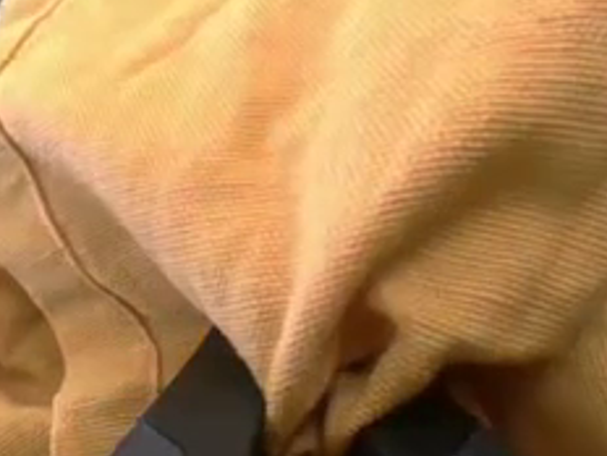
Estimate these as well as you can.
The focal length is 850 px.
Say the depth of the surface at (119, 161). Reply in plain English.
The estimated depth of the surface at (119, 161) from the camera is 98 millimetres.

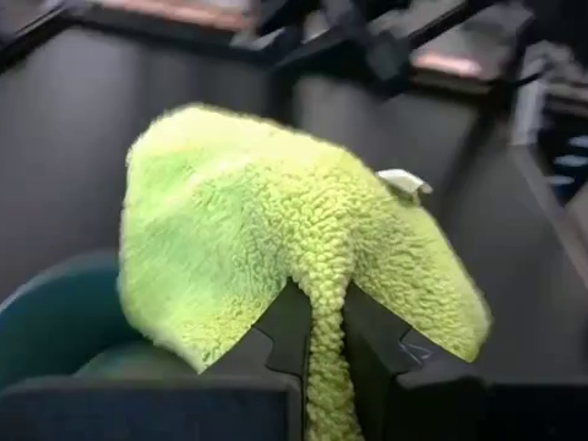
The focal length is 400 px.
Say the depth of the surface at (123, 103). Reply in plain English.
The estimated depth of the surface at (123, 103) from the camera is 485 millimetres.

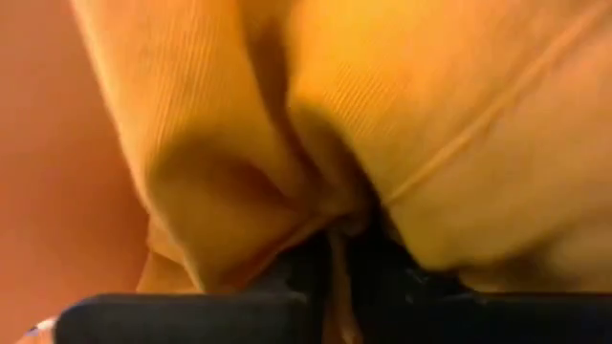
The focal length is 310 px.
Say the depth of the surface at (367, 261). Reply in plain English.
The estimated depth of the surface at (367, 261) from the camera is 75 millimetres.

